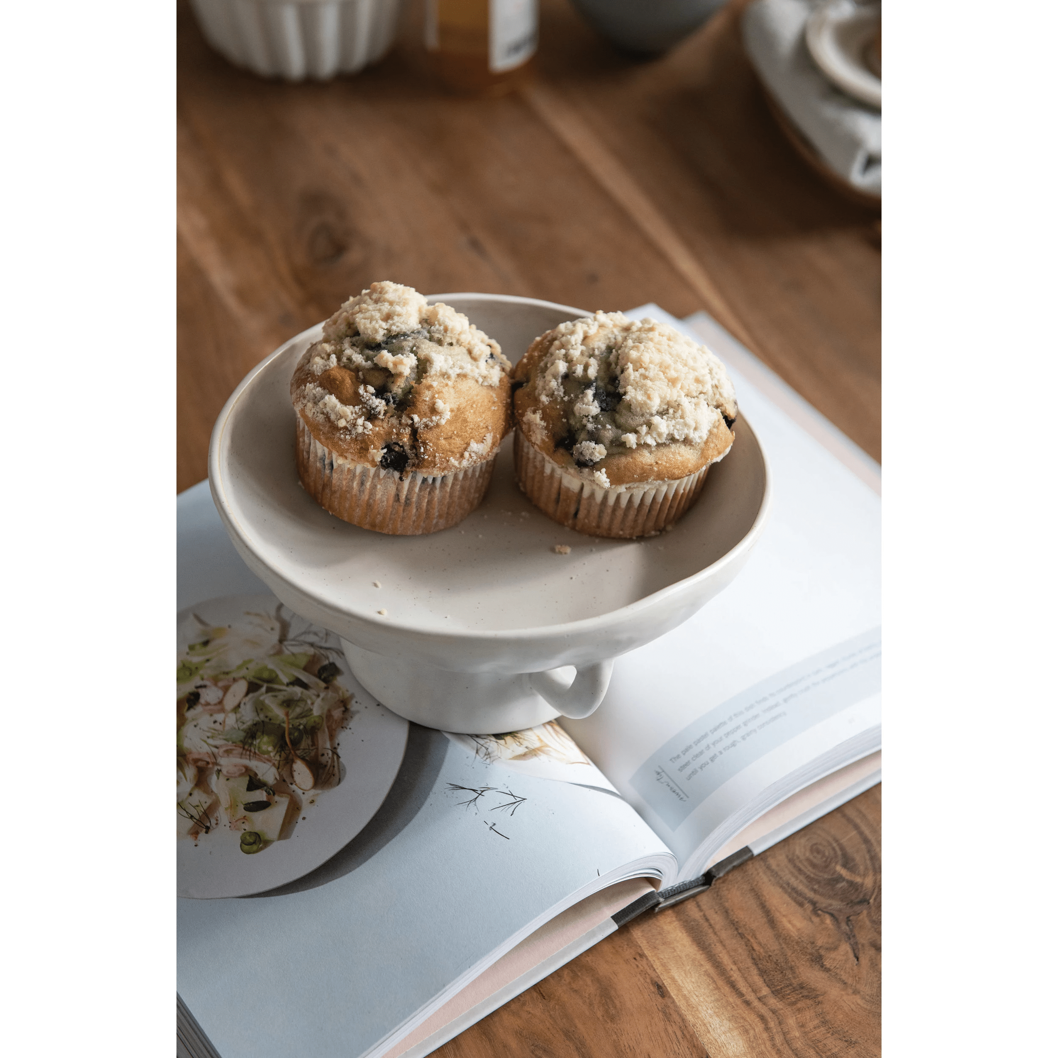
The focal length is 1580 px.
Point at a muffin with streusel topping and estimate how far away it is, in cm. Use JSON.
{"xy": [400, 411], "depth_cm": 50.9}
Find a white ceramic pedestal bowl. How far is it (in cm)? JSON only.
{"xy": [476, 569], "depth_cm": 52.5}
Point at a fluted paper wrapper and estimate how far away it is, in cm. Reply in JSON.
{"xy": [599, 498], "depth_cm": 52.3}
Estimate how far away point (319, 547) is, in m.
0.521
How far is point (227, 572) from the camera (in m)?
0.612
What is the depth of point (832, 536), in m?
0.646
